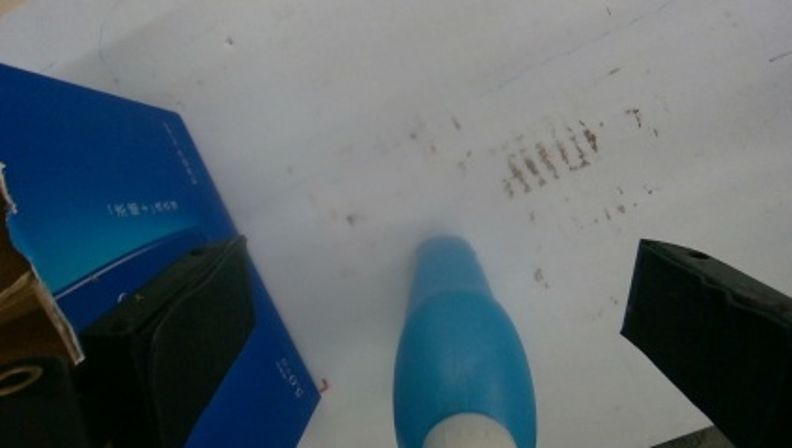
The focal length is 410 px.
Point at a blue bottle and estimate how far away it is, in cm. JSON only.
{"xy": [464, 387], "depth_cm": 13.5}
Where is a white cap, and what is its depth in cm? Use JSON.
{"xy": [466, 430], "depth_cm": 12.7}
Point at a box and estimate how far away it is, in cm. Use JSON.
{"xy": [111, 198], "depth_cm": 20.0}
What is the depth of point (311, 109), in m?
0.294
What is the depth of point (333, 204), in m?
0.302
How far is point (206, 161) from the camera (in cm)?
30.4
